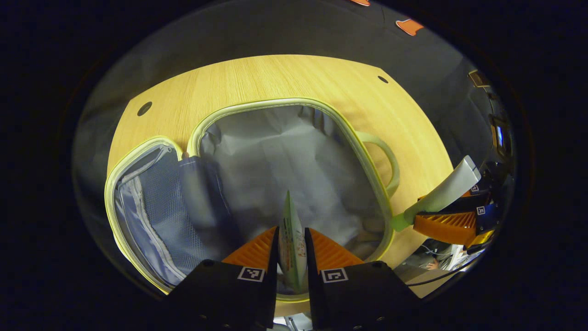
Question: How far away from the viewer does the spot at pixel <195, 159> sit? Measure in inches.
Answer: ~5.5 in

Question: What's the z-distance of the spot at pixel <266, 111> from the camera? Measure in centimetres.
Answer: ~20.2 cm

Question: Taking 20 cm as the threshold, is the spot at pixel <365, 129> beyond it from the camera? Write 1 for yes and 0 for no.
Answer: 1

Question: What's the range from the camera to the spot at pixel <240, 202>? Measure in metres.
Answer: ~0.198 m

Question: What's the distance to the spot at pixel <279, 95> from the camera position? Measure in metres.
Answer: ~0.282 m

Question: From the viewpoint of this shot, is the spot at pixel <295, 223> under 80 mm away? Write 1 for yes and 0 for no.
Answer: 0

